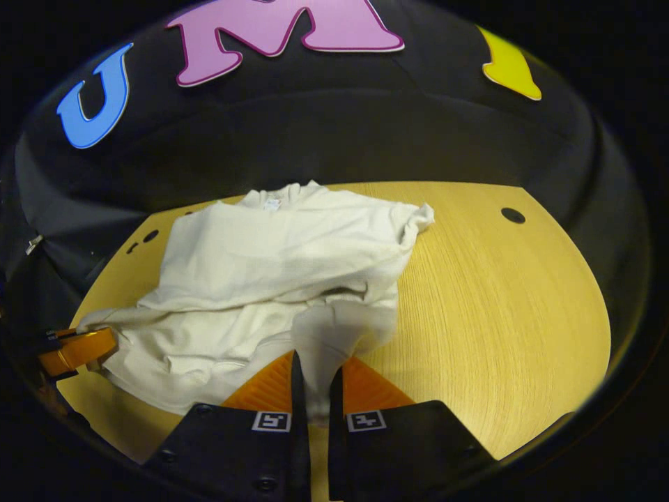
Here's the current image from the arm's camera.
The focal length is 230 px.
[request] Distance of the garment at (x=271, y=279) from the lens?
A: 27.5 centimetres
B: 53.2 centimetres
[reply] A: 27.5 centimetres
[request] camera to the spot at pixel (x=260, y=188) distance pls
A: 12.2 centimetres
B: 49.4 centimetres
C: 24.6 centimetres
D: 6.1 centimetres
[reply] B: 49.4 centimetres
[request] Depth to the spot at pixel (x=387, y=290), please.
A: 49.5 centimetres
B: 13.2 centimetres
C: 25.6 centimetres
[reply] C: 25.6 centimetres
